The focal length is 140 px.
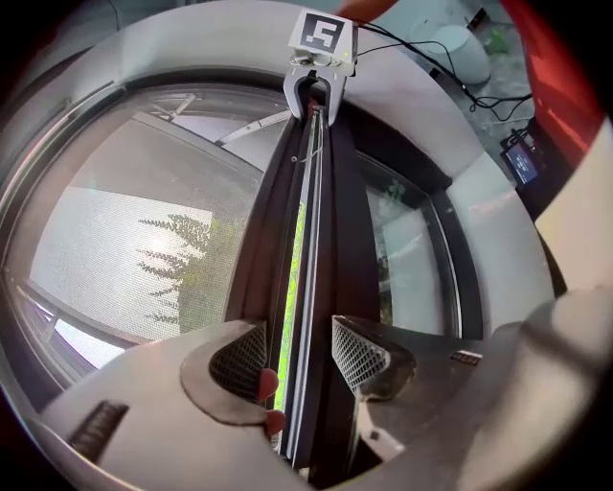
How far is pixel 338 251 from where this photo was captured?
0.513ft

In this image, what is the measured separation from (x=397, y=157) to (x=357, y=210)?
1.607 ft

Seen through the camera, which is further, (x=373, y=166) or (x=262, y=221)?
(x=373, y=166)

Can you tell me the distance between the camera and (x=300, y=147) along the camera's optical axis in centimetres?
15.2

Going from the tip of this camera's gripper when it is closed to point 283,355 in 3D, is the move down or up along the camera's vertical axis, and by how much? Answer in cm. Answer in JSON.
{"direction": "down", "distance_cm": 2.5}

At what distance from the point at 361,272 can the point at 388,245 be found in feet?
2.672

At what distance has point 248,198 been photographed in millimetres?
539

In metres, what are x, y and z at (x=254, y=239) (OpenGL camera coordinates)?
(-0.037, 0.005, -0.105)

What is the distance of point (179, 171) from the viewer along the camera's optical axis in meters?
0.376

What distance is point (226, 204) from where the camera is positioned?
47.5 centimetres

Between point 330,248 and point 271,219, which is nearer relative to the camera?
point 271,219

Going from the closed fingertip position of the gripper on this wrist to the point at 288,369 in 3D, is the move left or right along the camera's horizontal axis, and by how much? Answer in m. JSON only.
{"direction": "left", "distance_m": 0.019}

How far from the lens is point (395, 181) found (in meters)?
0.557

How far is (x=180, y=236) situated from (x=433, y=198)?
102.6 centimetres

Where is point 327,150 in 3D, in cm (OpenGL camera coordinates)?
(3.1, 12.9, -17.5)

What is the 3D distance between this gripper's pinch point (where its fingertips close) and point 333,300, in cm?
3.1

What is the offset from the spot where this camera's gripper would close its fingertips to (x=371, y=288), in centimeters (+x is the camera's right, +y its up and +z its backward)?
(7.0, 0.3, -4.7)

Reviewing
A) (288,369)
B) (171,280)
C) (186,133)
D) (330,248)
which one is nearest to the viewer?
(288,369)

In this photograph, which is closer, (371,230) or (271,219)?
(271,219)

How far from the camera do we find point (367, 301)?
5.81 inches

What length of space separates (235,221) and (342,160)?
1.319 ft

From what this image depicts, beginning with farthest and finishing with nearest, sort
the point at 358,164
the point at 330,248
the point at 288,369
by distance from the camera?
the point at 358,164 → the point at 330,248 → the point at 288,369

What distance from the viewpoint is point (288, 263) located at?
0.109 m

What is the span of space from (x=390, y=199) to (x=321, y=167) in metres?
0.646

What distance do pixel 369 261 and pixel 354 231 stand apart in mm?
42

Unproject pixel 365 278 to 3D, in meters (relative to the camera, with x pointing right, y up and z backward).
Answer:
(0.070, -0.038, -0.158)

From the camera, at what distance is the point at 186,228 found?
366 mm
